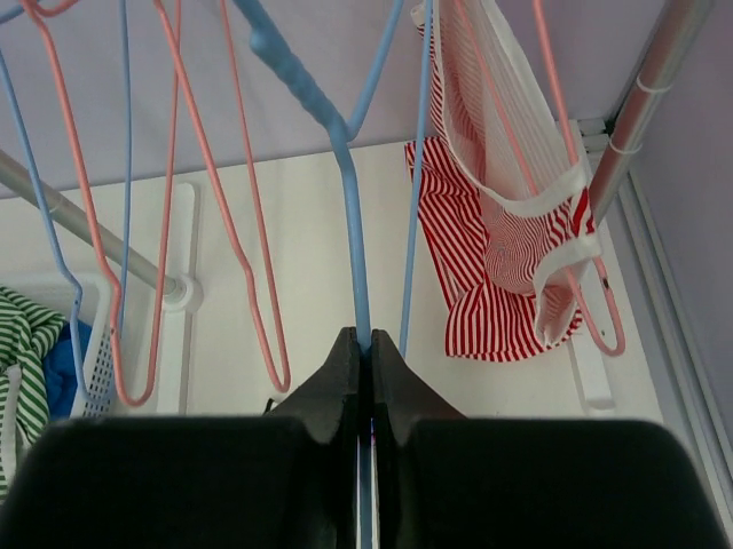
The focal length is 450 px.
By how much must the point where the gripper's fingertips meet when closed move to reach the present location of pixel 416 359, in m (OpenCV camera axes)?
(0.058, 0.081, 0.412)

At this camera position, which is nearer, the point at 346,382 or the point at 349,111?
the point at 346,382

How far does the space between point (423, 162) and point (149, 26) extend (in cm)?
37.7

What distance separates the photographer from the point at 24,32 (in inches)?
19.43

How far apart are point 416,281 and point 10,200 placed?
2.340 ft

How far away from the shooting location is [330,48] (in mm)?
536

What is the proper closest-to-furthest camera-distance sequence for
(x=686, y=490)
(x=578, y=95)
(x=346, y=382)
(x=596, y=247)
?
(x=686, y=490)
(x=346, y=382)
(x=596, y=247)
(x=578, y=95)

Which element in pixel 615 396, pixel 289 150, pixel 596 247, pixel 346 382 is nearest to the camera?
pixel 346 382

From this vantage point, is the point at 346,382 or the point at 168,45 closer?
the point at 346,382

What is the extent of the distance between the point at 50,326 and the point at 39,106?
294mm

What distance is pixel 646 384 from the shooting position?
51.2 cm

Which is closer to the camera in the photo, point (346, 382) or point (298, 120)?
point (346, 382)

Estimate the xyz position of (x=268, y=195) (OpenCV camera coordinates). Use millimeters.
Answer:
(-158, -130, 690)

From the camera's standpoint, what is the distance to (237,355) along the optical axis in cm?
59.7

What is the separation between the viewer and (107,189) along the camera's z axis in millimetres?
743

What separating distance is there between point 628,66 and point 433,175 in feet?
0.957

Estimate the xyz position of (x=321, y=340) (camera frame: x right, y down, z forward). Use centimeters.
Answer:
(-6.5, 8.0, 58.8)

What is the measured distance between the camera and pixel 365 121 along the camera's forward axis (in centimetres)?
65.4

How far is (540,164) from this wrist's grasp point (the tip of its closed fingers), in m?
0.186

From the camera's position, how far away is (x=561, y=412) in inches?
20.25

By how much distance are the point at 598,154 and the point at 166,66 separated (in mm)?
598

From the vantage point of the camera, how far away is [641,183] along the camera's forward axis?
0.636 metres

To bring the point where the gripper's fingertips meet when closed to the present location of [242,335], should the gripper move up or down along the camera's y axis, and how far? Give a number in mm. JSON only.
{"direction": "down", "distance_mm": 57}

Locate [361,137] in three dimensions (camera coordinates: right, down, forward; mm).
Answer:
(-15, -217, 685)

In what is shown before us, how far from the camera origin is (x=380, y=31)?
1.700ft

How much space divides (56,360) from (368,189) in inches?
18.24

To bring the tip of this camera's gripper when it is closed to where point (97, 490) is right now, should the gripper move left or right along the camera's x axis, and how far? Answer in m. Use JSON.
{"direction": "left", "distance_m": 0.017}
